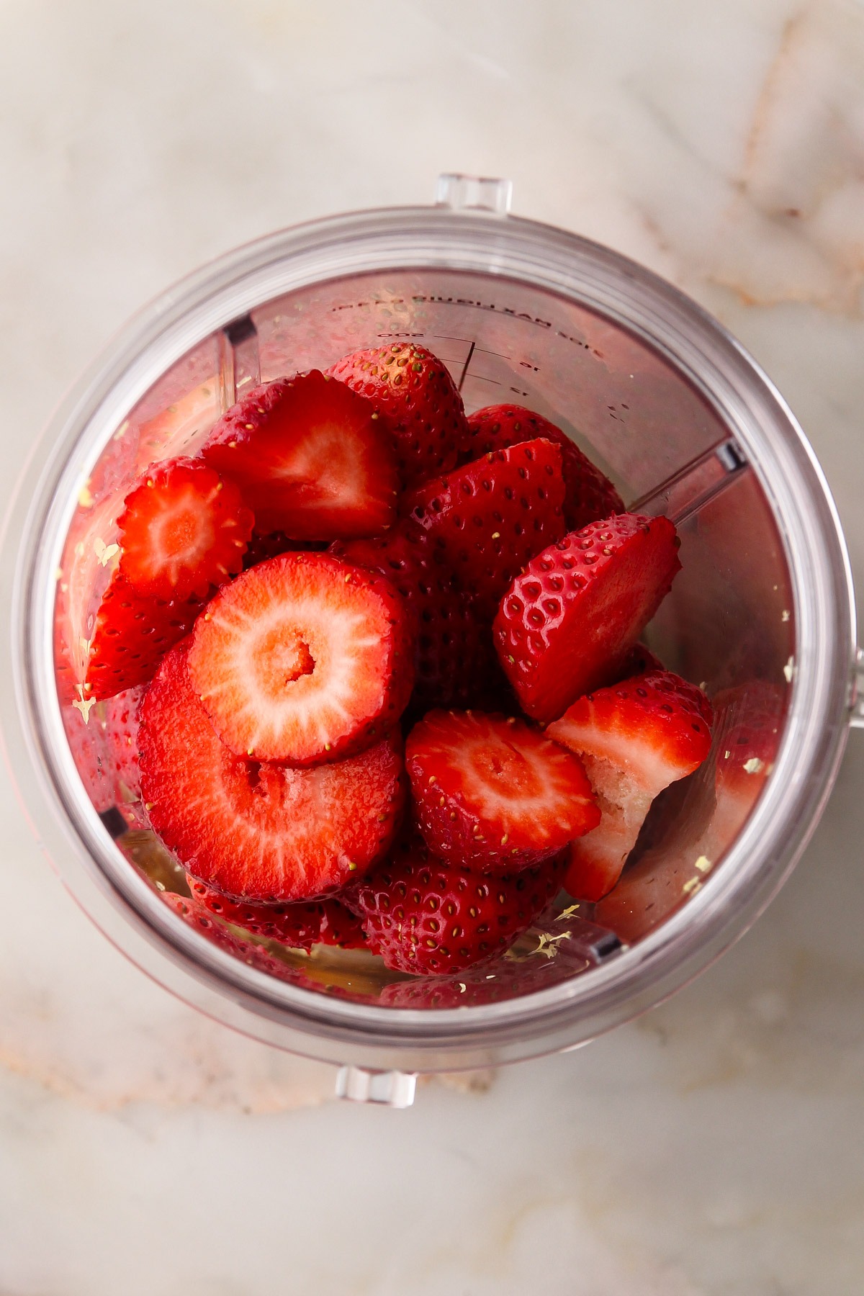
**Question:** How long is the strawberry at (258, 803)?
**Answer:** 34 mm

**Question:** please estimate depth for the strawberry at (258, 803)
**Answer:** 198 mm

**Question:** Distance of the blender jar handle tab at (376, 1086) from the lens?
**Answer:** 201 mm

